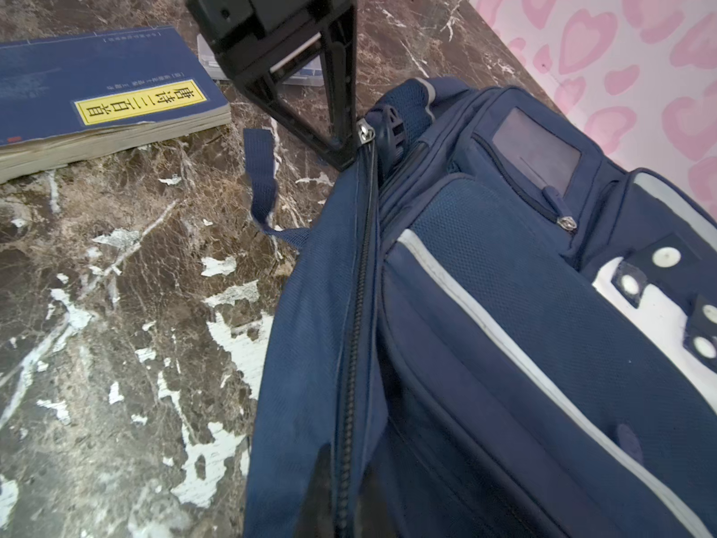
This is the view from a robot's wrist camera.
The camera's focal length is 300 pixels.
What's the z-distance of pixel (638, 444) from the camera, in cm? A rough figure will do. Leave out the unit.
18
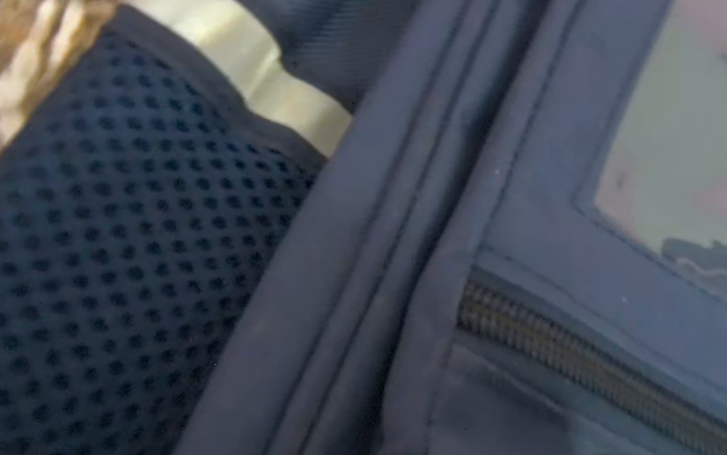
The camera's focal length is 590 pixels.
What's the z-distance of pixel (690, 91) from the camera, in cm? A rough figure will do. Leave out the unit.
11
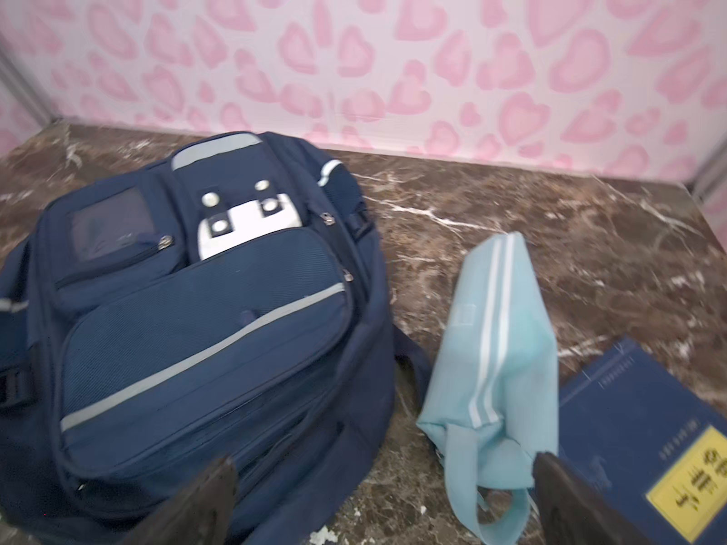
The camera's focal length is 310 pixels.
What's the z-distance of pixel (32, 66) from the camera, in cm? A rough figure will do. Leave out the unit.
60
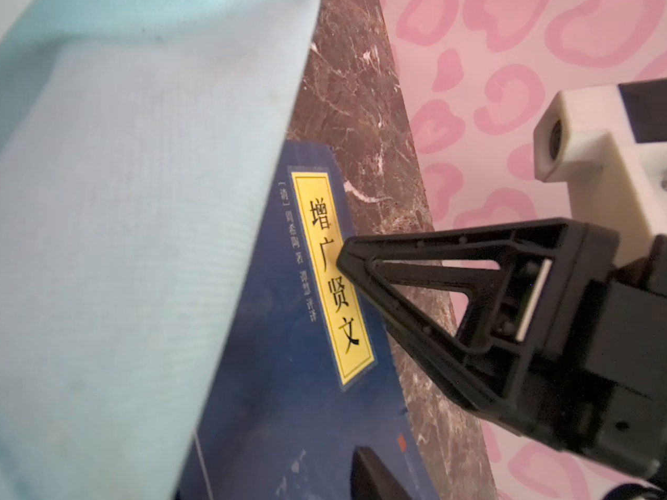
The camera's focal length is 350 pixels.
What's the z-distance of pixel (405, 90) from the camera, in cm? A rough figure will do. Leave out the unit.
44
